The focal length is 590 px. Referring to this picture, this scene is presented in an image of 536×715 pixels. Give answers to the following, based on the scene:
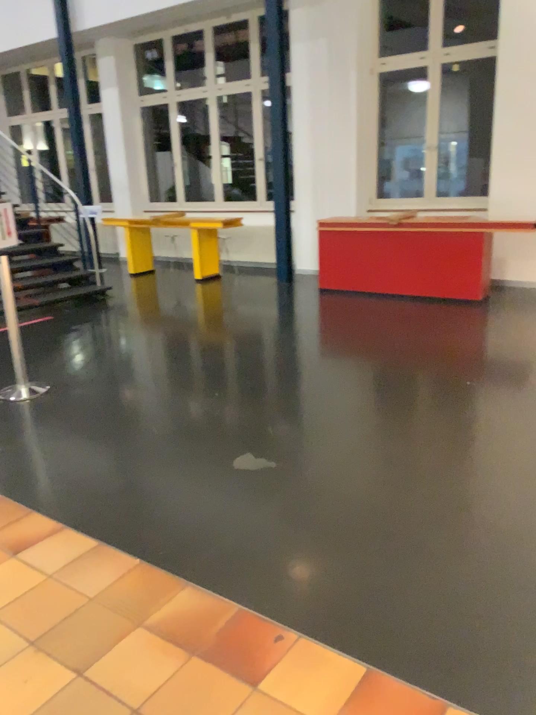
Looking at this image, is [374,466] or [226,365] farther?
[226,365]

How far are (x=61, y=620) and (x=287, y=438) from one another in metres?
1.63

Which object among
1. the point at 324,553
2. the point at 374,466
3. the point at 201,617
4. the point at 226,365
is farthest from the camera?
the point at 226,365

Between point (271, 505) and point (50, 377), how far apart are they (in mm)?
2596

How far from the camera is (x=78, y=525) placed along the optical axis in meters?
2.61

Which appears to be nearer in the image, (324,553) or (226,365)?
(324,553)

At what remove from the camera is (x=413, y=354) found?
15.6ft

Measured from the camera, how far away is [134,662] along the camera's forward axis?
1.85 metres

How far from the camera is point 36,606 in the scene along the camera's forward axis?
2.13 meters

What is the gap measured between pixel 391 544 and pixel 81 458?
5.85 feet

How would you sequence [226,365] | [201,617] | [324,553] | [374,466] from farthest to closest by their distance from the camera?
1. [226,365]
2. [374,466]
3. [324,553]
4. [201,617]

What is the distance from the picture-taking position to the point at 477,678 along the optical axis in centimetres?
173

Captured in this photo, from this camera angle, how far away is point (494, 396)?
3836 millimetres

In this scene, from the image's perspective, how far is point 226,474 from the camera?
3.00 metres

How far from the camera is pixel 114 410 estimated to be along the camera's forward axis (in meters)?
3.89

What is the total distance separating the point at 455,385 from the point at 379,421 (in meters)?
0.82

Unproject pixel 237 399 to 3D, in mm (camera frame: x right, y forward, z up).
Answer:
(-201, 3992, -338)

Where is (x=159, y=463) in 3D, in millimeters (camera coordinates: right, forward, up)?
(-576, 3146, -610)

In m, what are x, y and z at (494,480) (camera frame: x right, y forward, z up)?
(1.09, 2.83, -0.63)

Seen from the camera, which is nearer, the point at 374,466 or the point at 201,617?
the point at 201,617

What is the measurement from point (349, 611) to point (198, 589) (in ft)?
1.83

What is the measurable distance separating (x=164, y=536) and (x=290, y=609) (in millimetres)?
698

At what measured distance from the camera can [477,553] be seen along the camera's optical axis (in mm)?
2293
